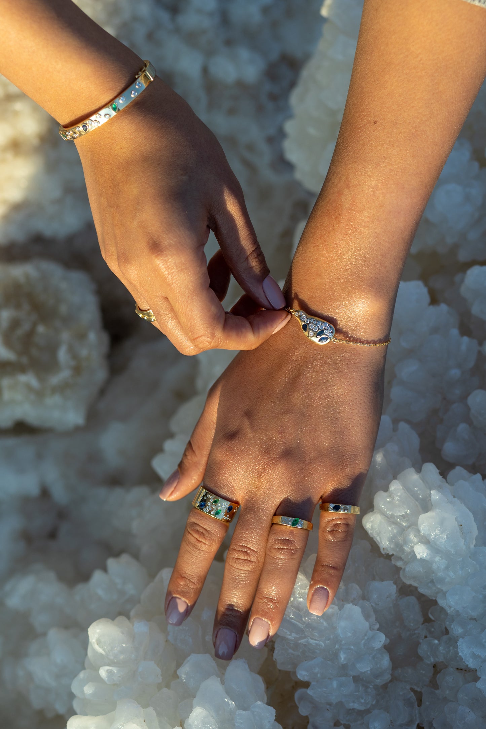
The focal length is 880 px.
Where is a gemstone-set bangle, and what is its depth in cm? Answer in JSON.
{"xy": [111, 106], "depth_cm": 41.9}
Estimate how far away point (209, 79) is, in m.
0.622
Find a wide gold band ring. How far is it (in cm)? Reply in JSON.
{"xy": [215, 505], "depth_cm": 46.0}
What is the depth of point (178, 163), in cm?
41.8
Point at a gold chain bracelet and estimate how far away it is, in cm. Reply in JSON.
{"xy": [326, 331], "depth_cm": 45.7}
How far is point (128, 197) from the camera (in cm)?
41.9
